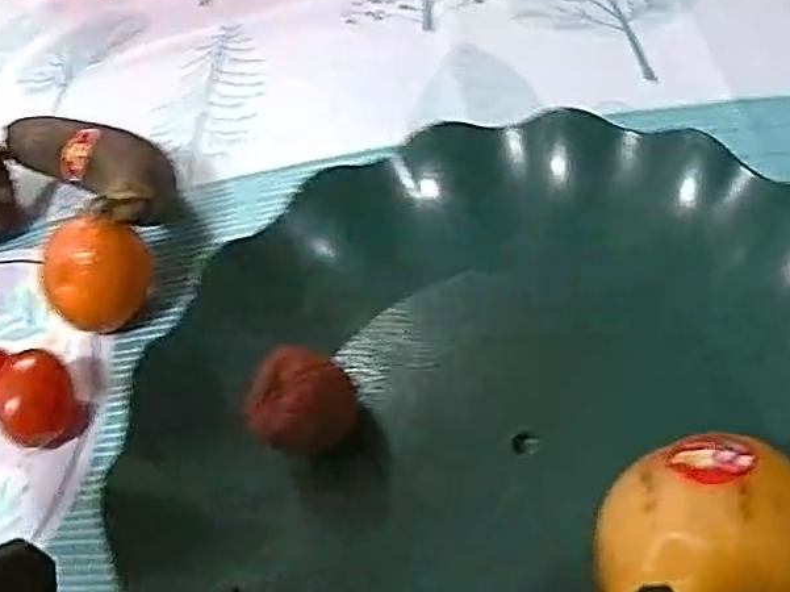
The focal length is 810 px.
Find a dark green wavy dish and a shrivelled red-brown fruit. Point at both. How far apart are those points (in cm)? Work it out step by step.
Dark green wavy dish: at (554, 297), depth ≈ 25.4 cm
Shrivelled red-brown fruit: at (299, 404), depth ≈ 22.1 cm
Gap across the image ≈ 8.2 cm
Depth gap = 25.4 - 22.1 = 3.3 cm
Straight-line distance = sqrt(gap across the image^2 + depth gap^2) = sqrt(8.2^2 + 3.3^2) = 8.8 cm
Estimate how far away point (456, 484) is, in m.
0.225
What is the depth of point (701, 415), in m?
0.219
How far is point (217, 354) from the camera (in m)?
0.257
